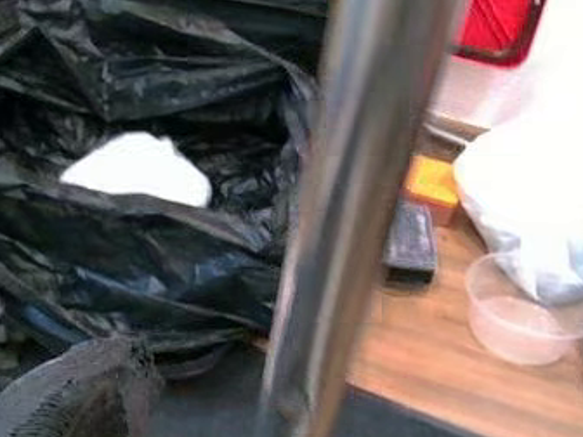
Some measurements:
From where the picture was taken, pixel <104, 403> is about 8.2 cm away.
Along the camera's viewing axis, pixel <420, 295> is 96.0 cm out.
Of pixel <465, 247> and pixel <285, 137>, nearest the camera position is pixel <285, 137>.
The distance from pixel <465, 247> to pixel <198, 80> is 47.1 cm.
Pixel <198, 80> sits 86.3 cm from the camera.
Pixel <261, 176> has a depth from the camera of 93.2 cm.
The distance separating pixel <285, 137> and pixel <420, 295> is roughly 28.2 cm.
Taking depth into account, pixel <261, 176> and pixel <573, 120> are 43.8 cm apart.
